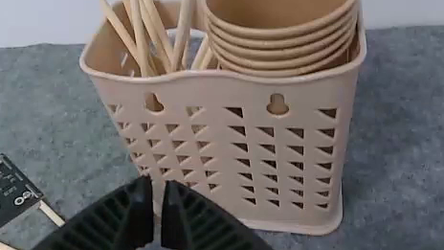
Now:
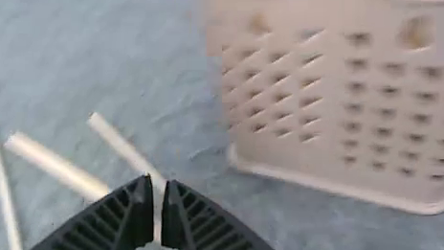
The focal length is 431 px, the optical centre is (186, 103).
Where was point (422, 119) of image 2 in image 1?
[297, 165]
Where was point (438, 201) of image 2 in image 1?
[329, 222]
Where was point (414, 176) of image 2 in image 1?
[304, 207]
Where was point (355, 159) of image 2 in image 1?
[254, 200]
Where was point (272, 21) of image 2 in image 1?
[162, 102]
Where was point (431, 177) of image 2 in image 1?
[316, 206]
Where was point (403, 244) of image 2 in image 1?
out of view
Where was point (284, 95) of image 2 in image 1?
[185, 156]
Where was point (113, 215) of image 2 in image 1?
on the gripper
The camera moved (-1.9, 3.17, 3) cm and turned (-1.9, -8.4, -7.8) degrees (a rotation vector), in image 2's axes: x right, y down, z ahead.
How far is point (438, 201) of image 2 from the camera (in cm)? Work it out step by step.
In image 1: (329, 222)
Lens distortion: small
With the camera's turn undone = (329, 222) rotated by (1.9, 8.4, 7.8) degrees = (383, 237)
Parallax in x = 383 - 438 = -55 px
Pixels from centre = 383 - 186 = 197 px
Depth = (focal length * move right - pixels from centre * move ahead) / parallax = (431 * (-1.9) - 197 * 3) / (-55) = (-818.9 - 591) / (-55) = -1409.9 / (-55) = 25.6 cm
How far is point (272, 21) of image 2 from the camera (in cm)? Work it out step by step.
In image 1: (162, 102)
Lens distortion: small
With the camera's turn undone = (162, 102) rotated by (1.9, 8.4, 7.8) degrees = (226, 89)
Parallax in y = 89 - 21 = 68 px
Pixels from centre = 89 - 103 = -14 px
Depth = (focal length * move down - pixels from centre * move ahead) / parallax = (431 * 3.17 - (-14) * 3) / 68 = (1366.27 - (-42)) / 68 = 1408.27 / 68 = 20.7 cm
